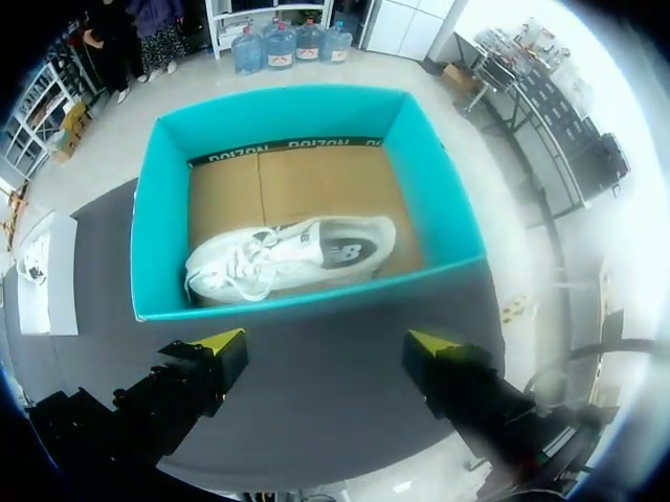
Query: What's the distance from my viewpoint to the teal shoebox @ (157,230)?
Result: Roughly 22.2 centimetres.
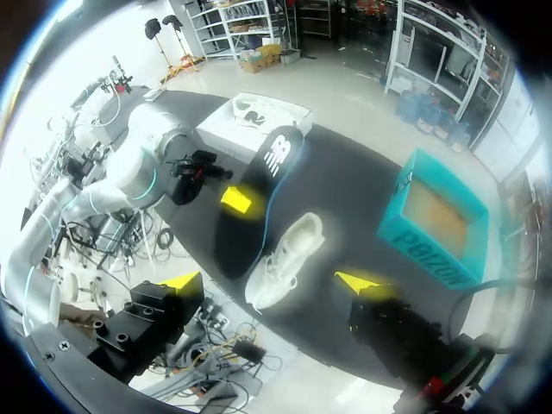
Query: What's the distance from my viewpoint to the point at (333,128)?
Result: Roughly 168.1 centimetres.
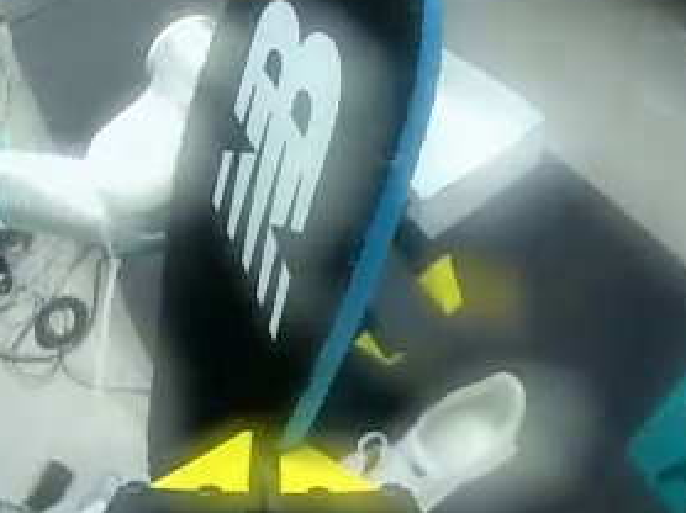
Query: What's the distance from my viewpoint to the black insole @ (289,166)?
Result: Roughly 12.2 centimetres.
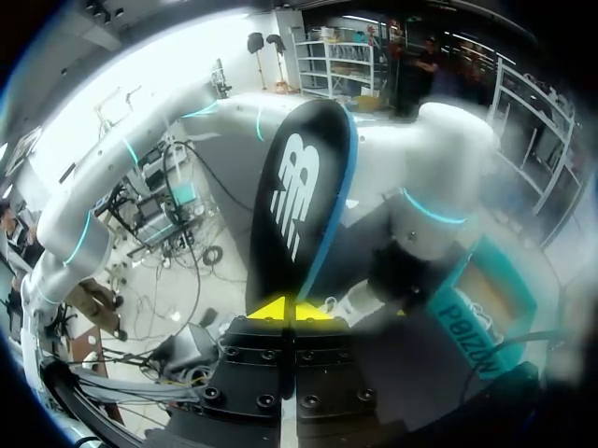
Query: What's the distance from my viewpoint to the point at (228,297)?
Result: Roughly 137.0 centimetres.
